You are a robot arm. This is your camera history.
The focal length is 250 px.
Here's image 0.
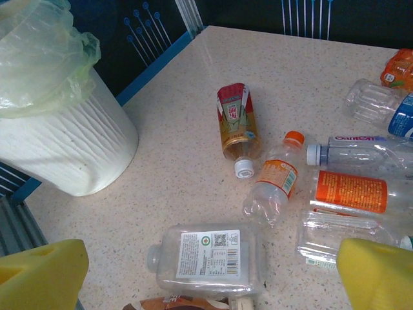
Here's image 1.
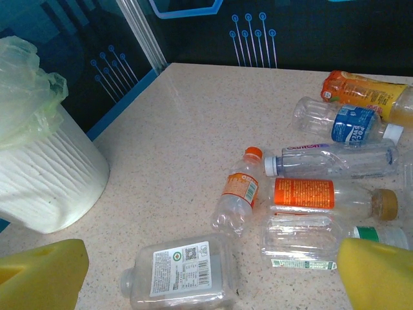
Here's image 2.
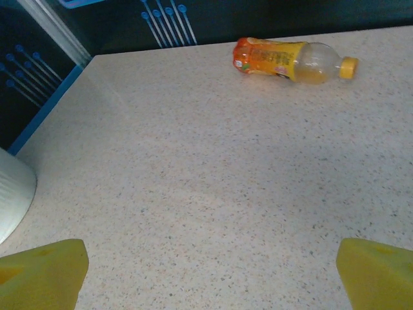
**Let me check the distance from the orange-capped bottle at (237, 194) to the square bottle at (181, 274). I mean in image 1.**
The straight-line distance between the orange-capped bottle at (237, 194) and the square bottle at (181, 274) is 133 mm.

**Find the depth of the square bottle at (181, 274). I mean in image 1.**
The range from the camera to the square bottle at (181, 274) is 327 mm.

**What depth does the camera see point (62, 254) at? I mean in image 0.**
The image puts point (62, 254) at a depth of 79 mm.

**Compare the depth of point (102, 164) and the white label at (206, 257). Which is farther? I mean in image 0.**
Between the white label at (206, 257) and point (102, 164), the one that lies farther from the camera is point (102, 164).

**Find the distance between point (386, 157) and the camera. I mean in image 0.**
Point (386, 157) sits 328 mm from the camera.

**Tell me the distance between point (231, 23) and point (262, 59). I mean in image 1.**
The distance separating point (231, 23) and point (262, 59) is roughly 117 mm.

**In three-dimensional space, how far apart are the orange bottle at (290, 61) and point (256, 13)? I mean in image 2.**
distance from the orange bottle at (290, 61) to point (256, 13) is roughly 186 mm

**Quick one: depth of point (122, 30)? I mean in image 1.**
The distance from the camera to point (122, 30) is 771 mm.

